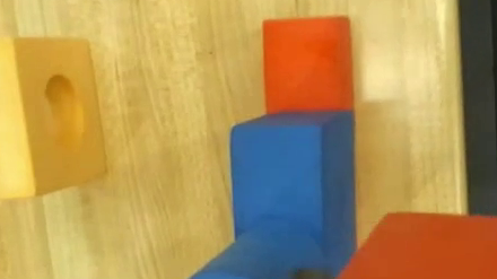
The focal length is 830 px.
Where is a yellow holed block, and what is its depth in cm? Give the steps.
Pixel: (35, 69)
Edge pixels: (31, 38), (52, 190)
Apparent span = √((52 - 31)² + (190 - 38)²) = 153 px
Real span ≈ 7.3 cm
Distance from the camera = focal length × real span / apparent span = 830 × 7.3 / 153 = 39.6 cm
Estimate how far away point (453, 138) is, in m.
0.411
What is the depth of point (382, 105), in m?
0.416
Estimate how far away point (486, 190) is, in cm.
142.3
